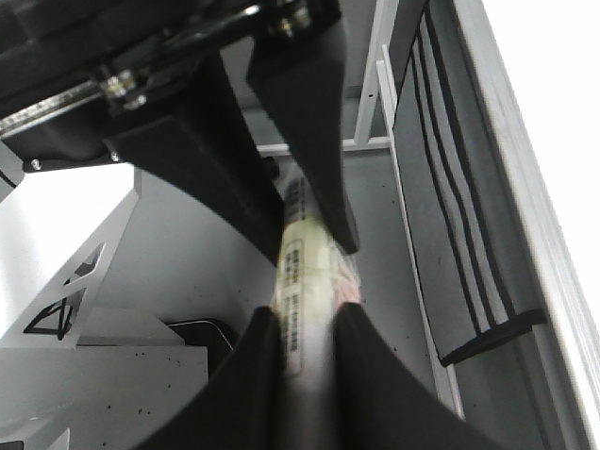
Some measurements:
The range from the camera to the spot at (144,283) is 1.130 m.
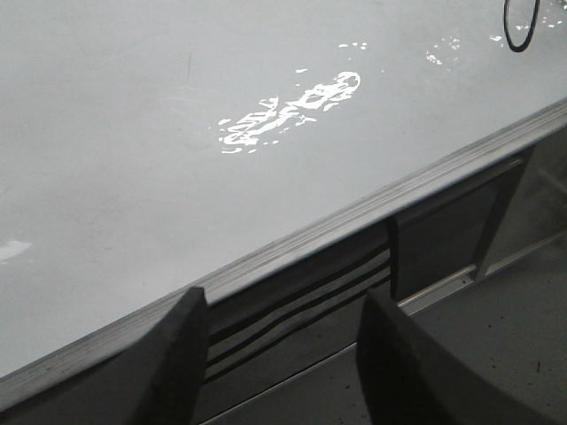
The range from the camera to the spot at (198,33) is 0.257 m.
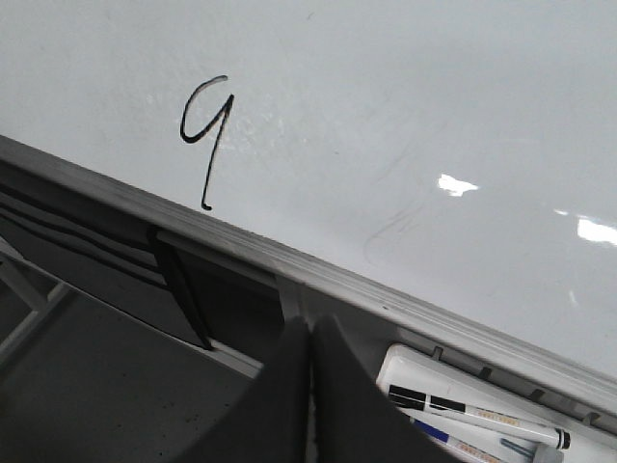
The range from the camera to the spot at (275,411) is 0.074 m.
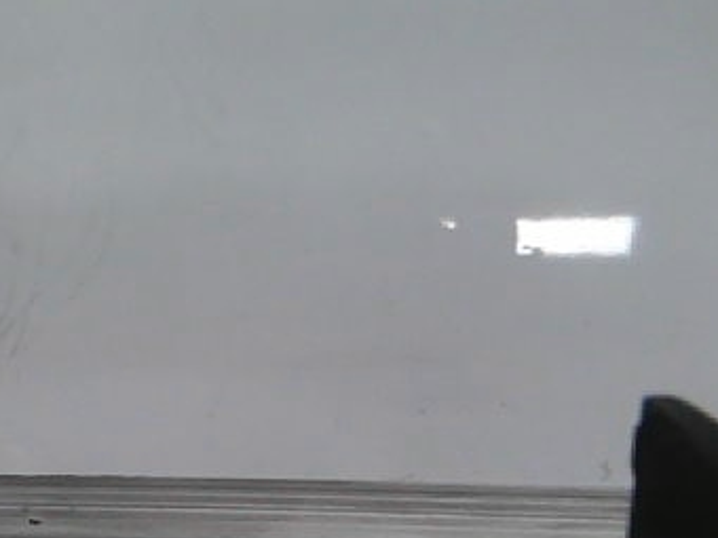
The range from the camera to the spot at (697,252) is 0.283 m.
